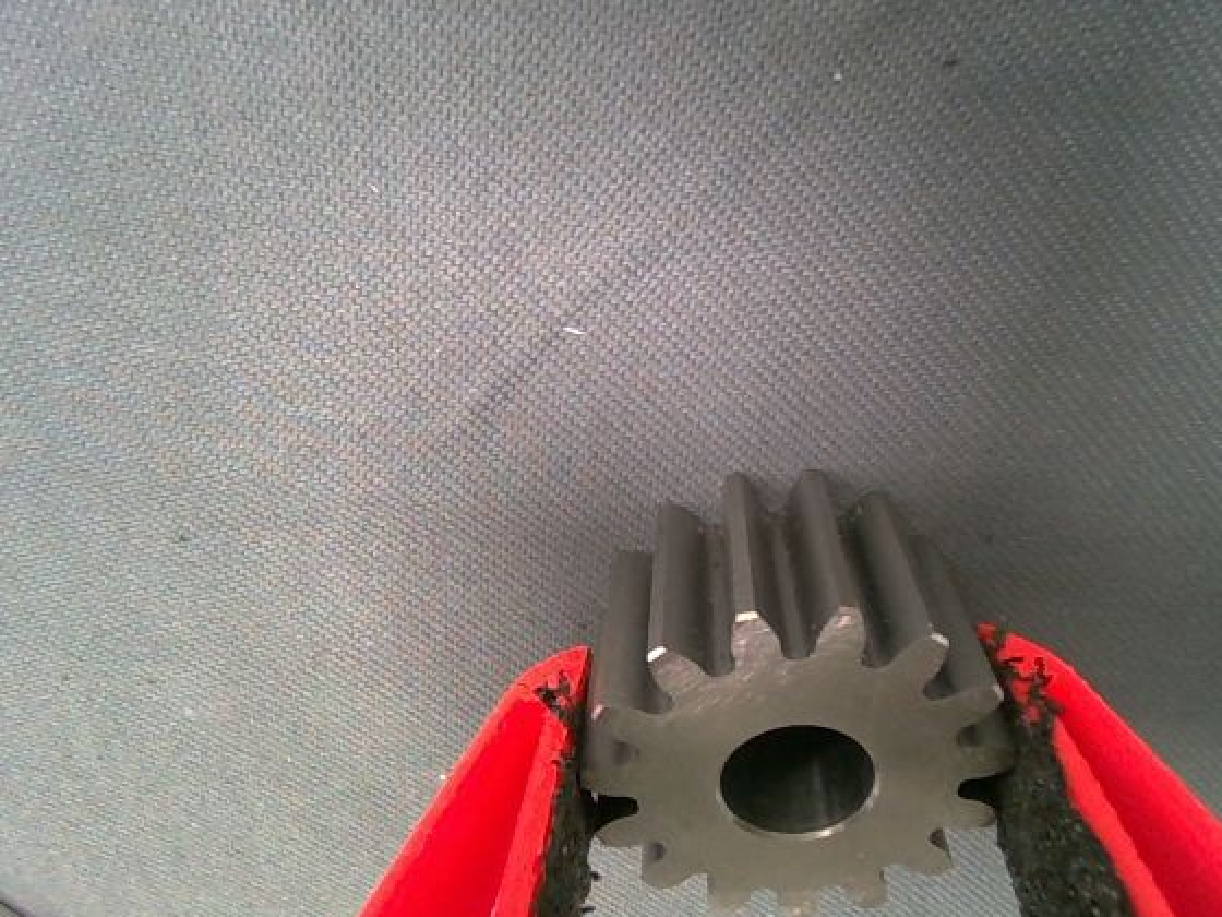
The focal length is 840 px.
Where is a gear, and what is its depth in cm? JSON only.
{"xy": [793, 704], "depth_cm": 7.4}
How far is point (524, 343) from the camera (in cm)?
8.9
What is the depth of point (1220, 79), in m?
0.079
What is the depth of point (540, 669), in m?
0.083
